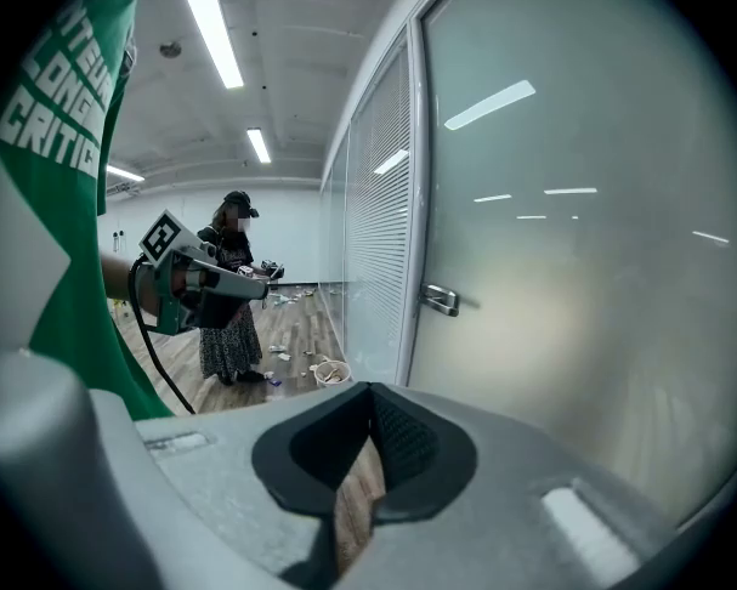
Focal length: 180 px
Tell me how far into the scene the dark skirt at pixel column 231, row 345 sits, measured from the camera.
1.30 m

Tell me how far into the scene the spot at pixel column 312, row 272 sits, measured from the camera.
4.75 m

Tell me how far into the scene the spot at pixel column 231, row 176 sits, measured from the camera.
3.40 m

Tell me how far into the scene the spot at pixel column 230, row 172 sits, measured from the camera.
3.37 m

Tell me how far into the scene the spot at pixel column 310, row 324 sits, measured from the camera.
2.64 m

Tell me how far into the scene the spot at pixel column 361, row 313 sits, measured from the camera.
1.28 m

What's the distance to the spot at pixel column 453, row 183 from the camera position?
0.45 m

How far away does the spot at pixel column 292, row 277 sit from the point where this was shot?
4.64 m

